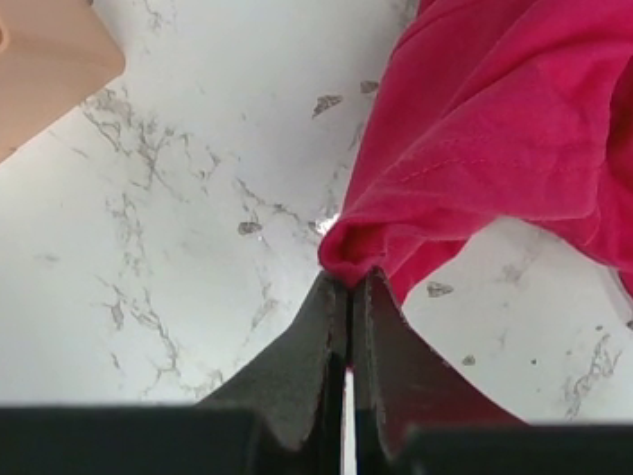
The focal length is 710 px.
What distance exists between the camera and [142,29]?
0.988 ft

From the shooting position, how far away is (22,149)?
1.041 feet

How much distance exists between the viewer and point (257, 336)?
31.4 cm

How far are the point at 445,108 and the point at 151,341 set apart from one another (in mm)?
175

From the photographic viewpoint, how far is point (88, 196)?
316 mm

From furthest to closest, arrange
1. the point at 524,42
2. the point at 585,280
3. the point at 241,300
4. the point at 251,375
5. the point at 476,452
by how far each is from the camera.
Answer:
the point at 241,300 > the point at 585,280 > the point at 524,42 > the point at 251,375 > the point at 476,452

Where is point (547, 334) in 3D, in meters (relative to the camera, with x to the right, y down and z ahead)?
(0.098, 0.041, 0.295)

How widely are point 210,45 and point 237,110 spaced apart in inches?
1.16

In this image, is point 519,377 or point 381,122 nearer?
point 381,122

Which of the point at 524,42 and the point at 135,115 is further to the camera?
the point at 135,115

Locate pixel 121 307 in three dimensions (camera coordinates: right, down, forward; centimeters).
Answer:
(-8.7, 3.1, 32.1)

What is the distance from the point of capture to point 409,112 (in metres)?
0.231

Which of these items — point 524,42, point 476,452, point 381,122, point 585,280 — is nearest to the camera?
point 476,452

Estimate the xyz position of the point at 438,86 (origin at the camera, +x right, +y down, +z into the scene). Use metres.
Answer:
(0.040, -0.050, 0.228)

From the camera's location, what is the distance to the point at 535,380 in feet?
0.979

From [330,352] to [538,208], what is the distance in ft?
0.402

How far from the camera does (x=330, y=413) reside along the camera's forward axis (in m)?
0.076

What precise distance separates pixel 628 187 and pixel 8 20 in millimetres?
218

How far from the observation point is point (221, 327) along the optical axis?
316 millimetres

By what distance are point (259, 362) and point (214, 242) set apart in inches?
8.63

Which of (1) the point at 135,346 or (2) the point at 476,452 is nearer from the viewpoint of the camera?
(2) the point at 476,452

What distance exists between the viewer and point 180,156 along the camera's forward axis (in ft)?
1.007

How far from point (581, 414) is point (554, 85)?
16.1 cm
